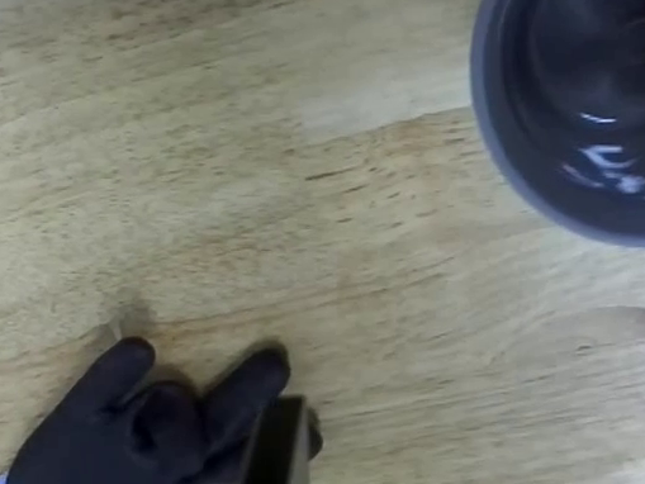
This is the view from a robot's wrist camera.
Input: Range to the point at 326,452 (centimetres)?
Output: 39.1 cm.
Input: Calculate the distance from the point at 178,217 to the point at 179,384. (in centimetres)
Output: 7.1 cm.
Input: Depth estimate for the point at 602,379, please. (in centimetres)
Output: 35.7 cm.
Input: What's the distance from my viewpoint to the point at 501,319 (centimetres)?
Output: 35.9 cm.
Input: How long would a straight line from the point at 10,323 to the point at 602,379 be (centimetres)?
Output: 24.8 cm.
